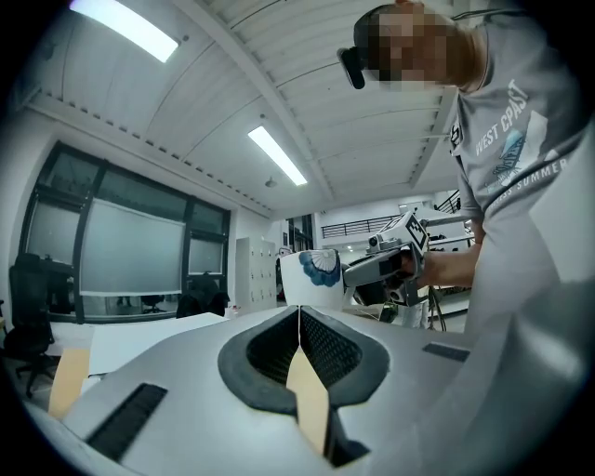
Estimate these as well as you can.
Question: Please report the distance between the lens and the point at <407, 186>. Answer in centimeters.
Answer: 268.7 centimeters

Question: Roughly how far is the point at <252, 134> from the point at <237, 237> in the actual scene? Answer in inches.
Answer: 87.0 inches

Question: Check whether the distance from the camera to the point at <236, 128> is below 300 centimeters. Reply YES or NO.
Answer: YES

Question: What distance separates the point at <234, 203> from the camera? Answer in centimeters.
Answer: 296.7 centimeters

